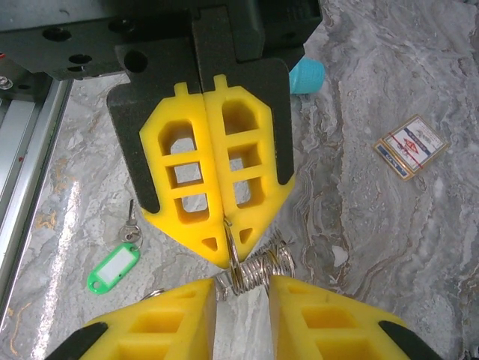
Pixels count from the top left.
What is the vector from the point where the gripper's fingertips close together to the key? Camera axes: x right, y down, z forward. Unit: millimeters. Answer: (-102, 12, 173)
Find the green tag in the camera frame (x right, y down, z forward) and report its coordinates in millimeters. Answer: (-103, 69, 253)
